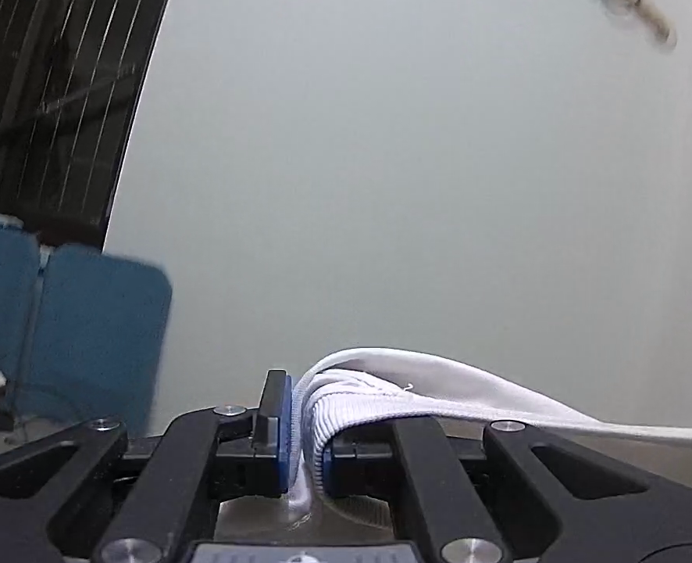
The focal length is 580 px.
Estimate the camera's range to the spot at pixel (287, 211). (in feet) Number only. 4.7
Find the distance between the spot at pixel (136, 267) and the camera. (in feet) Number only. 4.7
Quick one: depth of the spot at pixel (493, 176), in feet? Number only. 4.7
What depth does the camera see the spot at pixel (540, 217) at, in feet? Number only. 4.7
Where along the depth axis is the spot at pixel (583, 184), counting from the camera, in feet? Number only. 4.7
